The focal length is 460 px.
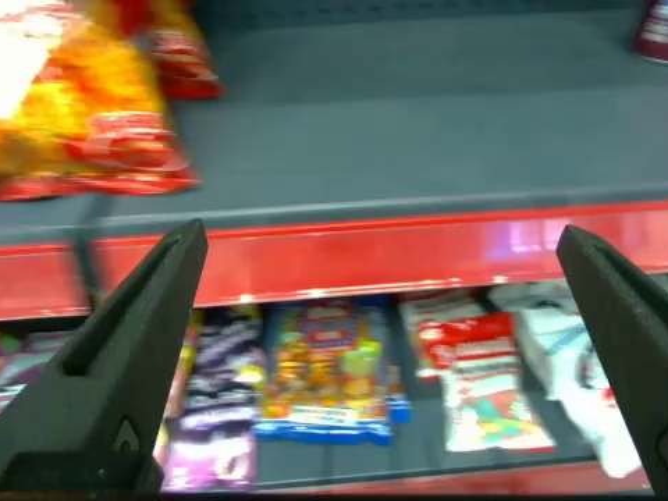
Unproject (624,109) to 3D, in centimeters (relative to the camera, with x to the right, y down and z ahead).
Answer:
(19.4, -9.4, 29.9)

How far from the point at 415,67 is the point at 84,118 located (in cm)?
24.3

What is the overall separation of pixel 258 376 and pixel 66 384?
0.531 meters

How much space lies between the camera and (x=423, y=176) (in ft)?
0.819

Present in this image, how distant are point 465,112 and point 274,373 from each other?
0.398 metres

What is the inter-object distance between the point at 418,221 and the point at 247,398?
42.3cm

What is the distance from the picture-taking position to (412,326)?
0.627 metres

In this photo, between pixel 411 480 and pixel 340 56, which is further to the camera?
pixel 411 480

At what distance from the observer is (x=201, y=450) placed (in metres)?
0.542

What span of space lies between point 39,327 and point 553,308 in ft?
2.369

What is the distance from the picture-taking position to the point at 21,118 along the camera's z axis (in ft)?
0.744

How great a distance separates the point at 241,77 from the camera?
368mm

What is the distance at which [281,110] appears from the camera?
322 millimetres

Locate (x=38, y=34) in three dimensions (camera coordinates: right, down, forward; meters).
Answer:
(-0.141, -0.103, 0.225)

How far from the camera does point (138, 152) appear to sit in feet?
0.813

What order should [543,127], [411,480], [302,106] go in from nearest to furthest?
[543,127]
[302,106]
[411,480]

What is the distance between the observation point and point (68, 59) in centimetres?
23.2

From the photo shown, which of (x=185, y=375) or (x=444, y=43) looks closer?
(x=444, y=43)

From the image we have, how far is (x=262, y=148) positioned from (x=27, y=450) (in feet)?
0.784

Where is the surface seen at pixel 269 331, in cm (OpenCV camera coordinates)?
(-8.7, 11.1, 62.0)

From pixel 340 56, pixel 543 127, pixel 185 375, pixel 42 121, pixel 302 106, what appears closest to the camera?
pixel 42 121

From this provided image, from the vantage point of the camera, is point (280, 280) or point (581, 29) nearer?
point (280, 280)

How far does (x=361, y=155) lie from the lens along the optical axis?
0.271 metres
